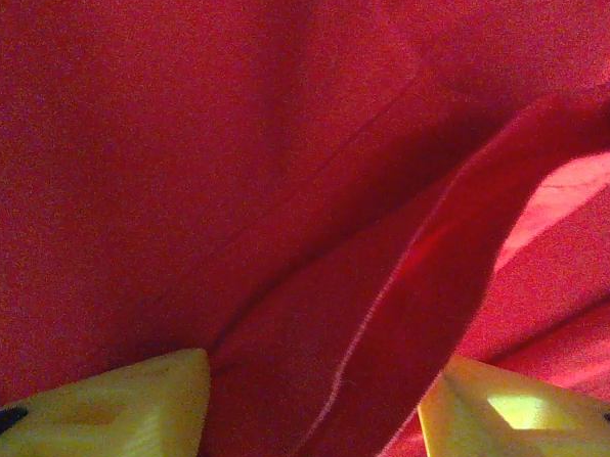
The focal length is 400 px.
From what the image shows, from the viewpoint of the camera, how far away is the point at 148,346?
0.326 ft

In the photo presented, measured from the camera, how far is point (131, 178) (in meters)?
0.086

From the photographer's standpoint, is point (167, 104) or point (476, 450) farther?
point (167, 104)

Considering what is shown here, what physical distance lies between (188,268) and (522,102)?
91 mm

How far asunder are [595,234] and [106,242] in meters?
0.134

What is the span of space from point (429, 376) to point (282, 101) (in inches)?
2.58

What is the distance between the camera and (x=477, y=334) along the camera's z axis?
12.2 cm

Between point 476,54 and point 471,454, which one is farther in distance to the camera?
point 476,54

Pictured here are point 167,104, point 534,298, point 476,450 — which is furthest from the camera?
point 534,298

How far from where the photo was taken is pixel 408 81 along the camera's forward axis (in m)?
0.089

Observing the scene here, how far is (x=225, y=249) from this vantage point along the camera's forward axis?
9.4 centimetres

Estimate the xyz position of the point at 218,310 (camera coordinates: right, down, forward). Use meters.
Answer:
(-0.021, 0.020, 0.098)

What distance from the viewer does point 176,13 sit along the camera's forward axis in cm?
7.7

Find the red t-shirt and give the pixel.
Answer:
(389, 317)

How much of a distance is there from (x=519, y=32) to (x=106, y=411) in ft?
0.392

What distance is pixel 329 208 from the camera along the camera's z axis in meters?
0.094

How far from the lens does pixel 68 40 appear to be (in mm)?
75

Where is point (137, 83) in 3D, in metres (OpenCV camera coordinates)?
(-0.034, -0.030, 0.081)
